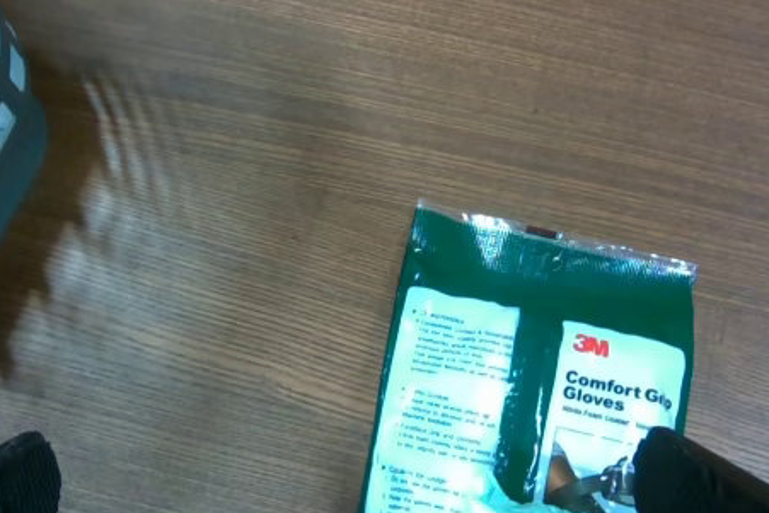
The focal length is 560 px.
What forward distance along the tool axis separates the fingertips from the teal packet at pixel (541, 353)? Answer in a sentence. The forward offset of the teal packet at pixel (541, 353) from the gripper's fingertips along the approach axis is 5.3 inches.
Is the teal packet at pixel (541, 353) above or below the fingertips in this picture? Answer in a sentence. In the picture, the teal packet at pixel (541, 353) is above the fingertips.
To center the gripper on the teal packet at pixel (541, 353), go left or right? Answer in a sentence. The lateral correction needed for the teal packet at pixel (541, 353) is to the right.
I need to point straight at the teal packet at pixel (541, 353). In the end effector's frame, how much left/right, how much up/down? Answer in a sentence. The sideways and vertical offset from the gripper's axis to the teal packet at pixel (541, 353) is 3.4 inches to the right and 2.8 inches down.
